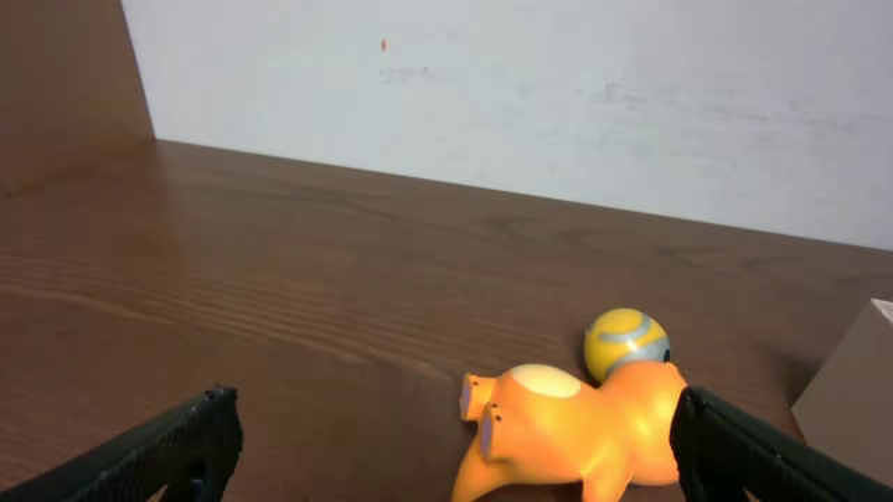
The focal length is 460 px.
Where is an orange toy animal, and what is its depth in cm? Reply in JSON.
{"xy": [565, 432], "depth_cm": 22.0}
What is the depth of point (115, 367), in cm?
30.5
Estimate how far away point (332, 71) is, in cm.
56.2
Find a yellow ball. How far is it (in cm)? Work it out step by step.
Location: (628, 339)
Edges: (585, 352), (661, 328)
Apparent size = √((661 - 585)² + (352 - 328)²) = 80 px
Real size ≈ 5.3 cm
Depth = focal length · real size / apparent size = 460 · 5.3 / 80 = 30.5 cm
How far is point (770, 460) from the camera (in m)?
0.064
